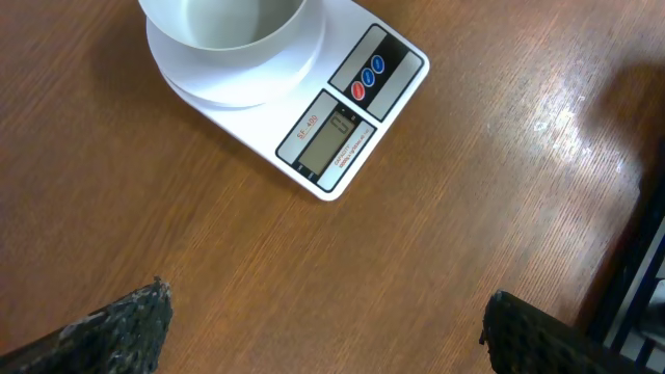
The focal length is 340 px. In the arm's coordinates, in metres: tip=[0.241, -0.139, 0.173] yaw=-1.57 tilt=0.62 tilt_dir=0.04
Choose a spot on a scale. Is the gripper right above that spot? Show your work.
Scale: at (310, 105)
Spot straight below the gripper: (338, 265)
Offset right in the image ≈ -0.024 m
Offset up in the image ≈ 0.129 m
Image right, in the arm's axes = (cos(yaw), sin(yaw)) = (cos(-1.57), sin(-1.57)) = (0.001, -1.000)
Image up, in the arm's axes = (-sin(yaw), cos(yaw)) = (1.000, 0.001)
Move = offset right * image right + offset up * image up = -0.024 * (0.001, -1.000) + 0.129 * (1.000, 0.001) = (0.129, 0.024) m
New position = tip + move = (0.241, -0.139) + (0.129, 0.024) = (0.370, -0.115) m
Length of the move = sqrt(0.129^2 + 0.024^2) = 0.131 m
Lined up (within 0.02 m)? 0.131 >= 0.02, so no
